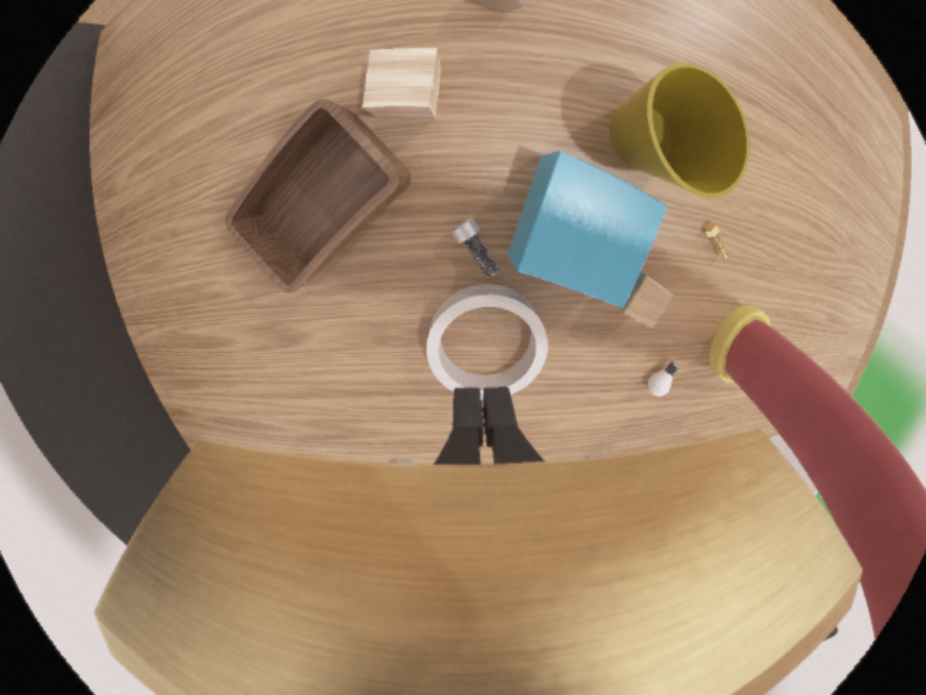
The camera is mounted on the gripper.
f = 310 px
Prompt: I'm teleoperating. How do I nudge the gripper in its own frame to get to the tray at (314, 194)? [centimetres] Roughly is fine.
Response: left by 12, then up by 7, then forward by 14

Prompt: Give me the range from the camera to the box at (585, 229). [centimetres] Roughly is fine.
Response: 17

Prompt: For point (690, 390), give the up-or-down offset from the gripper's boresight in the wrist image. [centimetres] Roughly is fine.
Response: down by 12

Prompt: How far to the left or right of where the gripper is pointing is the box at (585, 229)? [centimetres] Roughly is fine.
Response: right by 7

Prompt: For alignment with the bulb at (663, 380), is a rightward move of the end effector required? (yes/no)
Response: Yes.

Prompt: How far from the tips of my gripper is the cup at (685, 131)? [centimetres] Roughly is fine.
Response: 24

